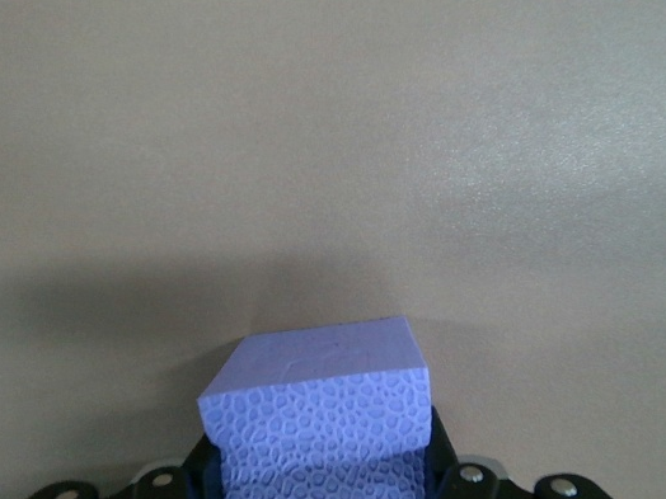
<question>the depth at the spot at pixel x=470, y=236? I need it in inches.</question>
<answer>Roughly 7.1 inches.</answer>
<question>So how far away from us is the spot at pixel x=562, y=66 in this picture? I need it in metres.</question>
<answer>0.175 metres, roughly.</answer>
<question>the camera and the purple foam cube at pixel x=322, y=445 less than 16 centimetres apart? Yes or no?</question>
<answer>Yes.</answer>
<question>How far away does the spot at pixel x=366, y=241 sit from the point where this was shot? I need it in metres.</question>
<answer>That's 0.182 metres.</answer>
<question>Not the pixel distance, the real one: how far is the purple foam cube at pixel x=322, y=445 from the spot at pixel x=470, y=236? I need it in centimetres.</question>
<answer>Looks like 9.5 centimetres.</answer>
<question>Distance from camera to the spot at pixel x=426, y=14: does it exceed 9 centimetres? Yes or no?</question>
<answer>Yes.</answer>
